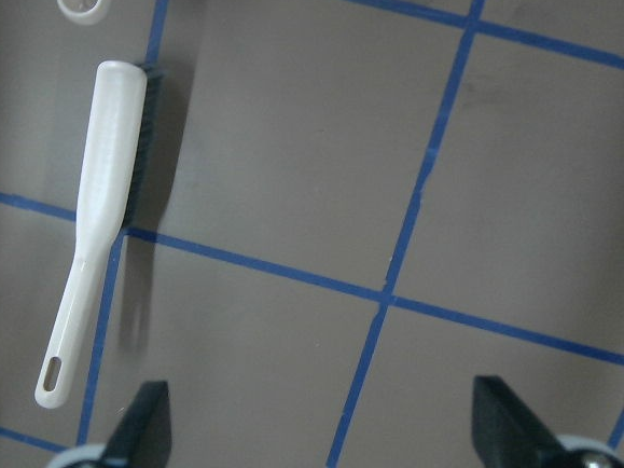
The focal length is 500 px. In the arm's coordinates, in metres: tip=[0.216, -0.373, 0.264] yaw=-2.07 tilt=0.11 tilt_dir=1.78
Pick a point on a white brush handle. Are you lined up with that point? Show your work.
White brush handle: pixel (120, 82)
Going straight down, the gripper lands at: (322, 224)
Error right in the picture ≈ -0.147 m
Error up in the picture ≈ 0.118 m
Picture right, in the arm's axes = (cos(yaw), sin(yaw)) = (cos(-2.07), sin(-2.07)) = (-0.479, -0.878)
Picture up, in the arm's axes = (-sin(yaw), cos(yaw)) = (0.878, -0.479)
Move = error right × picture right + error up × picture up = -0.147 × (-0.479, -0.878) + 0.118 × (0.878, -0.479) = (0.174, 0.073) m
Goal = tip + move = (0.216, -0.373) + (0.174, 0.073) = (0.390, -0.300) m
Distance to move = √(0.174² + 0.073²) = 0.189 m
Lined up (within 0.02 m)? 0.189 ≥ 0.02, so no
